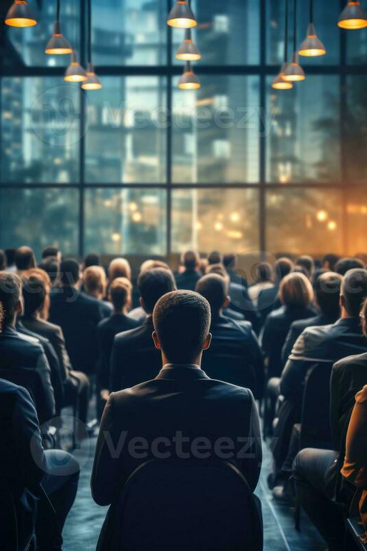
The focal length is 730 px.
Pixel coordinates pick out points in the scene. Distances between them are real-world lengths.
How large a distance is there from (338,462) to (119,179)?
11.2 m

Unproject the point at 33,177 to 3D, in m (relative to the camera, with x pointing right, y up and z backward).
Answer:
(-2.76, 1.81, -13.47)

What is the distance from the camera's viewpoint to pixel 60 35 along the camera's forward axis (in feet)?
24.4

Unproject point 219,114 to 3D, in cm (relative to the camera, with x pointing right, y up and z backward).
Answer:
(66, 296, -1347)

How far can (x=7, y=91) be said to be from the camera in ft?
44.4

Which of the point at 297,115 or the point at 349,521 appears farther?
the point at 297,115

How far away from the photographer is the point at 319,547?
3653 millimetres

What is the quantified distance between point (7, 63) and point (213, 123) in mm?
3918

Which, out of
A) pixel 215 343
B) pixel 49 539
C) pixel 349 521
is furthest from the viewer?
pixel 215 343

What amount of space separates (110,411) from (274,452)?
2424 millimetres

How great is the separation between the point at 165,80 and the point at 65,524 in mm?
10789

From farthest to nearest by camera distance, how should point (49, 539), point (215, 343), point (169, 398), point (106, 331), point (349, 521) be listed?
point (106, 331) → point (215, 343) → point (49, 539) → point (349, 521) → point (169, 398)

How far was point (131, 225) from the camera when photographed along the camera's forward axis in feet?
44.4

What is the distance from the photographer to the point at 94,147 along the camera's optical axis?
13506mm

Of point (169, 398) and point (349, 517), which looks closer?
point (169, 398)

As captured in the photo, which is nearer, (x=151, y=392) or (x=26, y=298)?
(x=151, y=392)

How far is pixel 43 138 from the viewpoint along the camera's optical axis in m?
13.4

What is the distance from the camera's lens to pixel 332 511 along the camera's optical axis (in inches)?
118

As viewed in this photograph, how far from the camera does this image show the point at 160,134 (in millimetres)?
13594

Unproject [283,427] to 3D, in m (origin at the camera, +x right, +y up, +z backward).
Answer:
(0.59, -0.89, -4.26)

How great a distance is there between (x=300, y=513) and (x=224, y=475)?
8.03 ft

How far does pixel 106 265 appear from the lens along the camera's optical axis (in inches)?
522

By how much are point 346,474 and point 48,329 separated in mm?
2508
